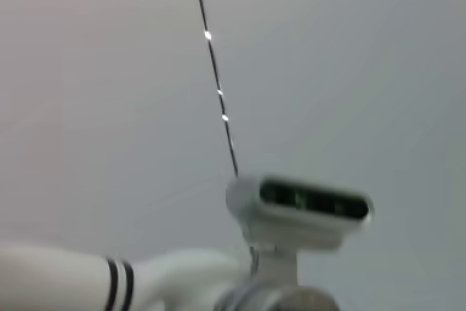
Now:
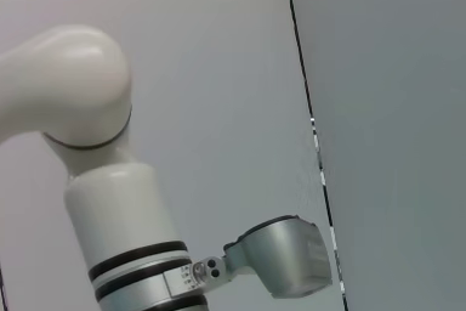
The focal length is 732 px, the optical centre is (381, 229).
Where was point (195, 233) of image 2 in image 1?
[422, 220]
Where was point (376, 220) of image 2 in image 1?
out of view
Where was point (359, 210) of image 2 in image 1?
out of view
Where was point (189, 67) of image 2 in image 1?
[411, 58]
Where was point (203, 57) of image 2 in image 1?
[423, 47]
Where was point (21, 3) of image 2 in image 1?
[260, 14]
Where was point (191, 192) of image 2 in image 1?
[416, 180]
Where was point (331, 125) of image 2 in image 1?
out of view
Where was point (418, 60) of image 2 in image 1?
out of view
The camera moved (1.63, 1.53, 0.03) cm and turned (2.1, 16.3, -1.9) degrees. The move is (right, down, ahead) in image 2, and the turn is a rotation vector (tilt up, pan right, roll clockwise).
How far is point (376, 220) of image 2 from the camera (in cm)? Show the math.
In image 1: out of view, so can't triangulate
Depth by eye ≈ 91.9 cm
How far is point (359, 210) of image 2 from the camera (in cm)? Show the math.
In image 1: out of view, so can't triangulate
Depth by eye ≈ 94.6 cm
